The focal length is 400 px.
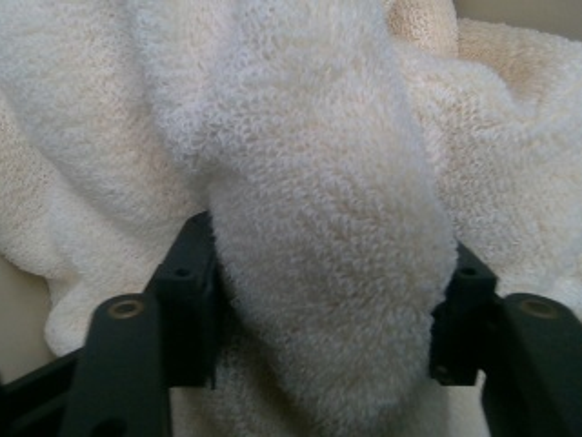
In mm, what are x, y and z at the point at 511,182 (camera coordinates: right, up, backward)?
(54, 9, -99)

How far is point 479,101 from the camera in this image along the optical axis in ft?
0.318

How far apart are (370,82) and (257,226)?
0.035 m

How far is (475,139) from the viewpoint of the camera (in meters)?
0.097

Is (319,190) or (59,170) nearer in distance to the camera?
(319,190)

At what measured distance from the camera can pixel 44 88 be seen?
4.12 inches

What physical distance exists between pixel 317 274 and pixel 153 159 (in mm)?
62

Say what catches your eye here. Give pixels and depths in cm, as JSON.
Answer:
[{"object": "cream towel", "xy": [319, 274], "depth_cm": 7.5}]

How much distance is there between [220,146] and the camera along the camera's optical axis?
7.8cm

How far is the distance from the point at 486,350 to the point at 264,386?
0.153 feet

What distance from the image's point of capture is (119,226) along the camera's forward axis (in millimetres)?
126

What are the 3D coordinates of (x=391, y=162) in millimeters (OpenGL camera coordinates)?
(18, 10, -73)

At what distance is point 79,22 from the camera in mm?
101

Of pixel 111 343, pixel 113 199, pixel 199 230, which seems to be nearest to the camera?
pixel 111 343

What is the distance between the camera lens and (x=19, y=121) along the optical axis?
0.390ft

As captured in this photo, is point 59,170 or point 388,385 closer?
point 388,385

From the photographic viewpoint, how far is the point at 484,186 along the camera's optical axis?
0.099m
